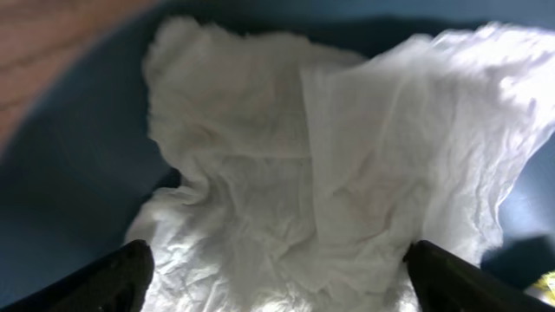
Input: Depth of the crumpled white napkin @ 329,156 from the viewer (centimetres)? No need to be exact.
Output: 10
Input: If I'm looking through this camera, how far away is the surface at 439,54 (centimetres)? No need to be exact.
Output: 9
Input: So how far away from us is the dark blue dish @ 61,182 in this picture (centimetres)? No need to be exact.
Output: 12
